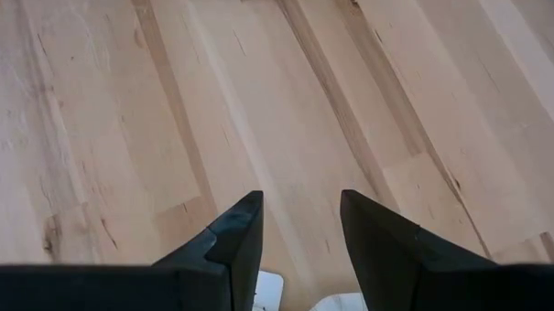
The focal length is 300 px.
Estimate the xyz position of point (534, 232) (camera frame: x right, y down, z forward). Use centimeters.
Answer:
(18.4, 5.5, 21.2)

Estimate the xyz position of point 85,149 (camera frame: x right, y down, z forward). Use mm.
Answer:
(-156, -5, 239)

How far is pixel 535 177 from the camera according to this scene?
0.218m

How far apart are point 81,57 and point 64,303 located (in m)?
0.280

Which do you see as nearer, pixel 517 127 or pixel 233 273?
pixel 233 273

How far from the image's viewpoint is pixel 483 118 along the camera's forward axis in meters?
0.227

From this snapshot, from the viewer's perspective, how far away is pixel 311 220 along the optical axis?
0.730ft

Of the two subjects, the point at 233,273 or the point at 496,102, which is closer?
the point at 233,273

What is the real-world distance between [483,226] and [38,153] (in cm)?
35.1

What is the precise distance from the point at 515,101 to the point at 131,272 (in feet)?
0.931

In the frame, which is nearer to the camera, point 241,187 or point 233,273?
point 233,273

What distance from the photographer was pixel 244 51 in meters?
0.246

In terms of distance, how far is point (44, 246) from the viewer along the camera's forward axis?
22.9cm

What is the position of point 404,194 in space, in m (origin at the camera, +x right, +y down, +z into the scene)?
(0.095, 0.029, 0.222)

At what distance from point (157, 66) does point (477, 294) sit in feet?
0.851

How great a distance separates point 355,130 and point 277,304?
142 mm

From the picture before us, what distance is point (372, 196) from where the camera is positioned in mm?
223

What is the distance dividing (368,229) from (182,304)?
0.060m

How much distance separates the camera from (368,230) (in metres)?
0.083

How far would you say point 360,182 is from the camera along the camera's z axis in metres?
0.225

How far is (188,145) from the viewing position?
236 millimetres
